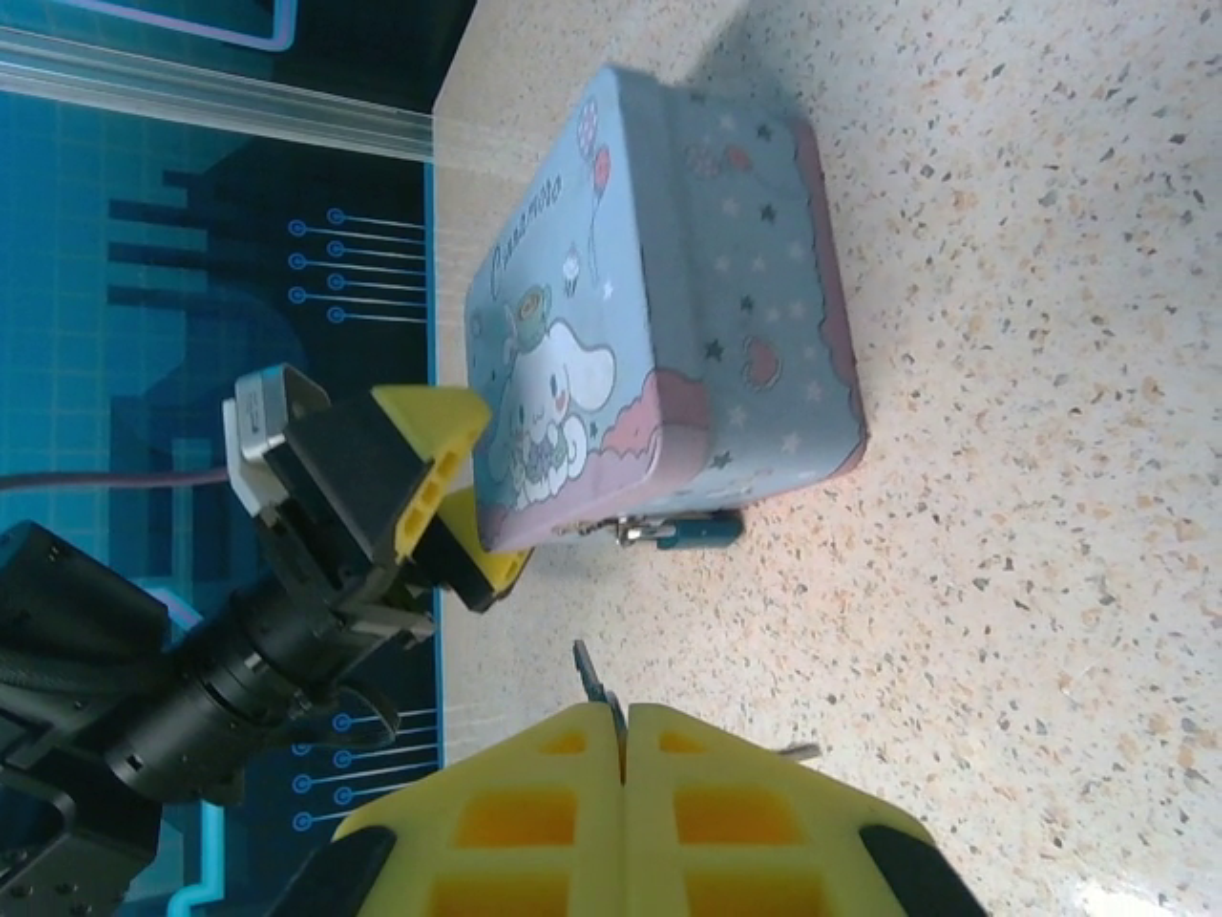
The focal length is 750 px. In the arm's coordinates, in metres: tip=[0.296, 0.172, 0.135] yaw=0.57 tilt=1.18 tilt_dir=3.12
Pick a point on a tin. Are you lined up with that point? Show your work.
Tin: pixel (650, 287)
Where the gripper would land, going straight down: (1195, 658)
Error right in the image ≈ -0.080 m
Error up in the image ≈ 0.090 m
Image right, in the arm's axes = (cos(yaw), sin(yaw)) = (cos(0.57), sin(0.57)) = (0.842, 0.540)
Image up, in the arm's axes = (-sin(yaw), cos(yaw)) = (-0.540, 0.842)
Move = error right * image right + error up * image up = -0.080 * (0.842, 0.540) + 0.090 * (-0.540, 0.842) = (-0.116, 0.033) m
Goal = tip + move = (0.296, 0.172) + (-0.116, 0.033) = (0.180, 0.205) m
Distance to move = sqrt((-0.116)^2 + 0.033^2) = 0.121 m
Lined up (within 0.02 m)? 0.121 >= 0.02, so no
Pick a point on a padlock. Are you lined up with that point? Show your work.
Padlock: pixel (682, 530)
Where the gripper would land, going straight down: (1195, 658)
Error right in the image ≈ -0.151 m
Error up in the image ≈ 0.027 m
Image right, in the arm's axes = (cos(yaw), sin(yaw)) = (cos(0.57), sin(0.57)) = (0.842, 0.540)
Image up, in the arm's axes = (-sin(yaw), cos(yaw)) = (-0.540, 0.842)
Move = error right * image right + error up * image up = -0.151 * (0.842, 0.540) + 0.027 * (-0.540, 0.842) = (-0.142, -0.059) m
Goal = tip + move = (0.296, 0.172) + (-0.142, -0.059) = (0.154, 0.113) m
Distance to move = sqrt((-0.142)^2 + (-0.059)^2) = 0.154 m
Lined up (within 0.02 m)? 0.154 >= 0.02, so no
